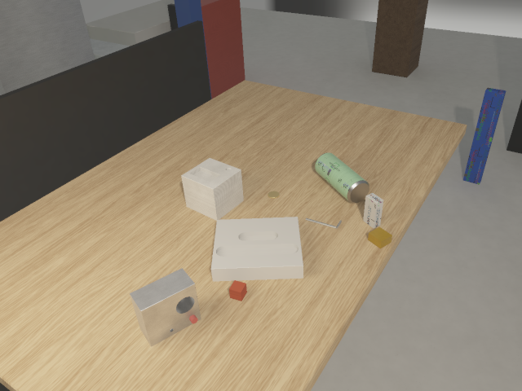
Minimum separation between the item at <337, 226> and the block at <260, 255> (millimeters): 29
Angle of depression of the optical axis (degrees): 35
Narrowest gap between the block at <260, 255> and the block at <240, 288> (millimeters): 19
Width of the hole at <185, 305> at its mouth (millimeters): 30
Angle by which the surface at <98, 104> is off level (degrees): 90
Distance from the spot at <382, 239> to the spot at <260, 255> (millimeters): 220
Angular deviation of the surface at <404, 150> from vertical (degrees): 90
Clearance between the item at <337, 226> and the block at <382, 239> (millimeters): 60
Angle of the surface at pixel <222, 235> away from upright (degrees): 90
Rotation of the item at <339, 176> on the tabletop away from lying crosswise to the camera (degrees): 65
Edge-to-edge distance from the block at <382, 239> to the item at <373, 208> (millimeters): 17
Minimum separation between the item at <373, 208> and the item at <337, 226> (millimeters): 41
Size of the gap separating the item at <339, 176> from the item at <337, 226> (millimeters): 55
